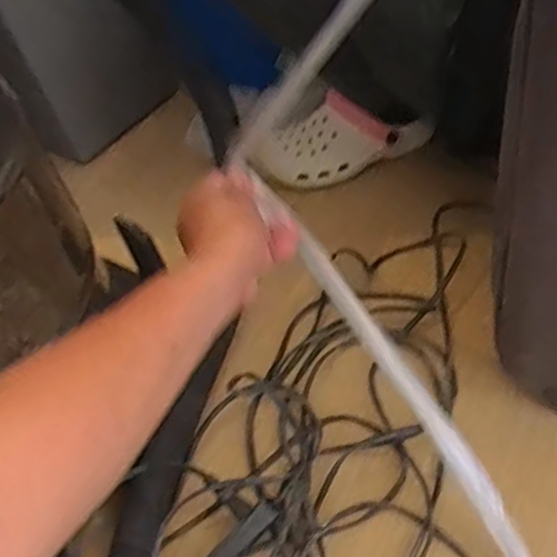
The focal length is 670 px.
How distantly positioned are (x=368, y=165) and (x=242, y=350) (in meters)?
0.297

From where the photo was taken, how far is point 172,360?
376 mm

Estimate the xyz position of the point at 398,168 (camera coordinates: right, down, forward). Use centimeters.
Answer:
(15.3, -13.5, 84.8)

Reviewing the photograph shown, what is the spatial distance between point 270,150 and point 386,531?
0.494m

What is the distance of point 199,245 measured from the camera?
430 mm

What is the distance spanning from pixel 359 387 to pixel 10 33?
0.526 meters

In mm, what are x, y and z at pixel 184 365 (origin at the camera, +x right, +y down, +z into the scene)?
(-51, 50, 386)

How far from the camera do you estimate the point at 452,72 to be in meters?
0.691

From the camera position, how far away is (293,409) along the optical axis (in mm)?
658

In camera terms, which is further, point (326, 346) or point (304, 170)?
point (304, 170)

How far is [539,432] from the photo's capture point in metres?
0.591

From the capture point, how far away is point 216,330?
1.374ft

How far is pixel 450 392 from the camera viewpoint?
63.4 cm

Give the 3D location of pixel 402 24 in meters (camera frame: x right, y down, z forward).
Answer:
(0.136, -0.267, 0.745)

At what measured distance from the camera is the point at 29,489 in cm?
29.3

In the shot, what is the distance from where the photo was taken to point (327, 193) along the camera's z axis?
849 mm

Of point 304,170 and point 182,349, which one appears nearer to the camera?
point 182,349

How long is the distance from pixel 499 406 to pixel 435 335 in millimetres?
101

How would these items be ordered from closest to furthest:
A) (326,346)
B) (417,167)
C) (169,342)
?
(169,342) < (326,346) < (417,167)

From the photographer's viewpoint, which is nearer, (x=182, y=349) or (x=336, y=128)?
(x=182, y=349)

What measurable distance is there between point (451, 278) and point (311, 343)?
0.167 metres

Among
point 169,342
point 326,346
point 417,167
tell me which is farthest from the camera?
point 417,167

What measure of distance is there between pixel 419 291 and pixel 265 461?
10.15 inches
